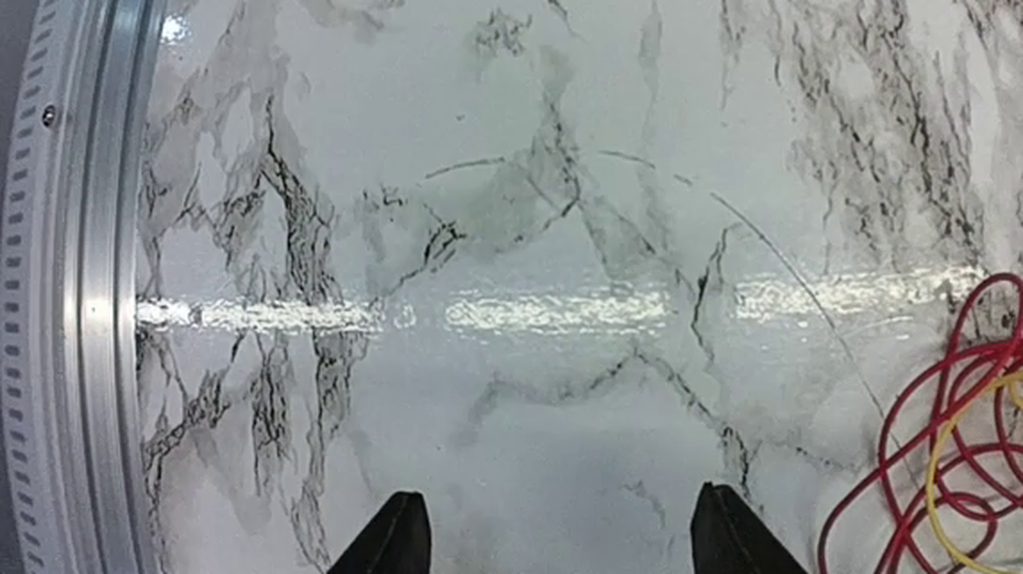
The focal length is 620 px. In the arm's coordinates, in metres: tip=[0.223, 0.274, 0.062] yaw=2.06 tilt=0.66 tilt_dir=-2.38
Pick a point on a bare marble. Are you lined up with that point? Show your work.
Bare marble: pixel (601, 126)
Spot straight below the gripper: (607, 457)
Offset right in the picture ≈ 0.000 m
Offset up in the picture ≈ 0.084 m
Picture right, in the arm's axes = (cos(yaw), sin(yaw)) = (cos(2.06), sin(2.06)) = (-0.470, 0.883)
Picture up, in the arm's axes = (-sin(yaw), cos(yaw)) = (-0.883, -0.470)
Move = offset right * picture right + offset up * picture up = 0.000 * (-0.470, 0.883) + 0.084 * (-0.883, -0.470) = (-0.074, -0.039) m
Target = tip + move = (0.223, 0.274) + (-0.074, -0.039) = (0.149, 0.235) m
Length of the move = sqrt((-0.074)^2 + (-0.039)^2) = 0.084 m
Lined up (within 0.02 m)? 0.084 >= 0.02, so no
